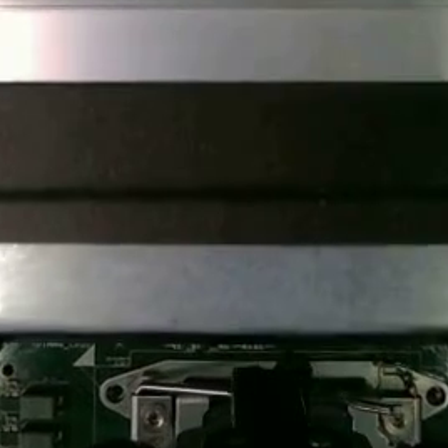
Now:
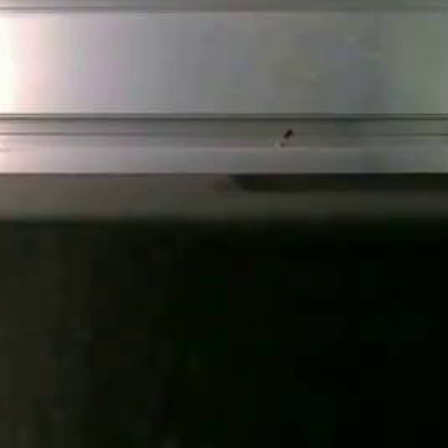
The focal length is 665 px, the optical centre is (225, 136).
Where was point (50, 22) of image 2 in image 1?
[60, 18]
